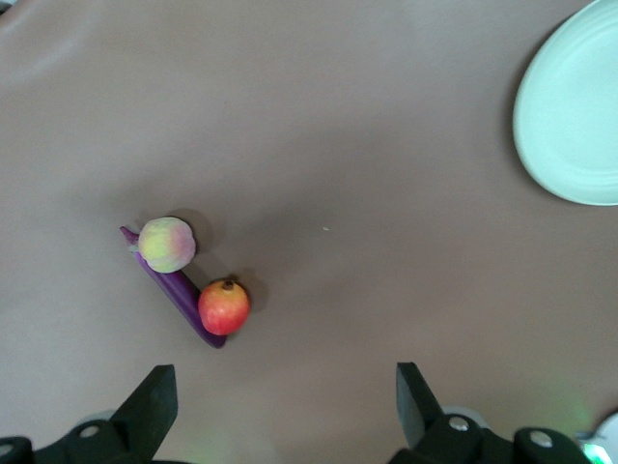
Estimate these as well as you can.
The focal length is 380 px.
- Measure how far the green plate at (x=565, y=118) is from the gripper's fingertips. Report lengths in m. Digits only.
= 0.438
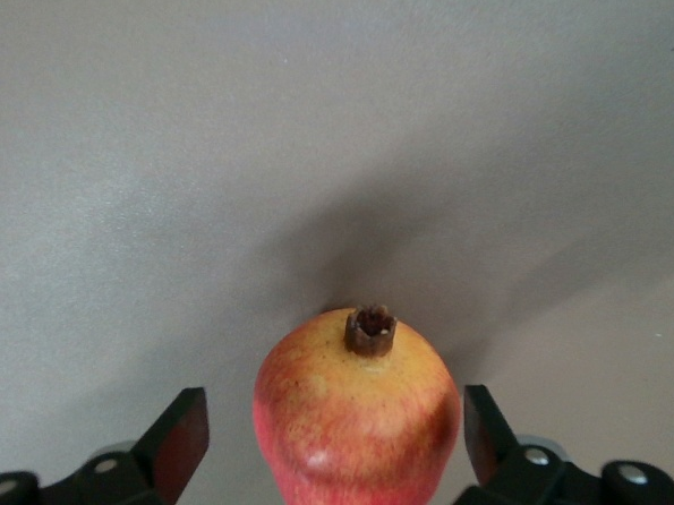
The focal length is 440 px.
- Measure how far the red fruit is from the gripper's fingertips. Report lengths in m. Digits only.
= 0.031
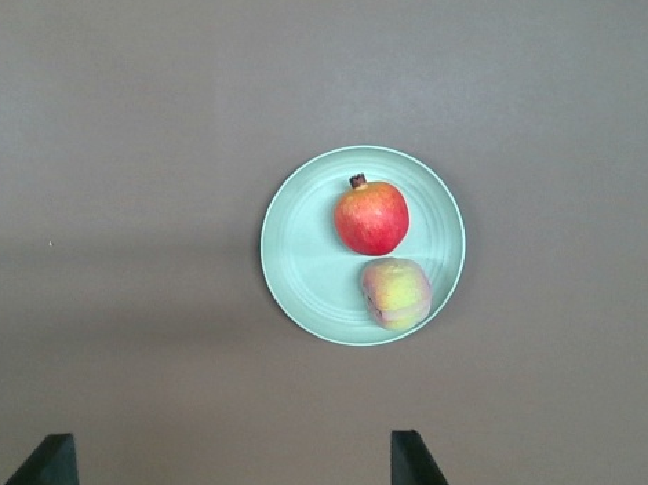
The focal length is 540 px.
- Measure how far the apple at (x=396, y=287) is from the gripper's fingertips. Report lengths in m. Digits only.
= 0.411
